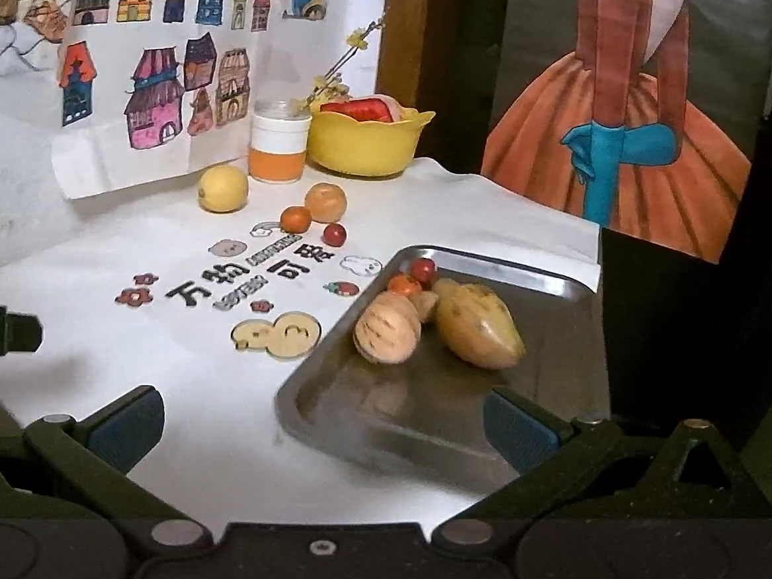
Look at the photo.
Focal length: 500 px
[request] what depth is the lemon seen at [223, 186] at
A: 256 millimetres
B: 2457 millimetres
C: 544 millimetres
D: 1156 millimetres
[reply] C
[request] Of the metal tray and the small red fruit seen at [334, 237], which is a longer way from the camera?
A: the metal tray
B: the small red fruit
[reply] B
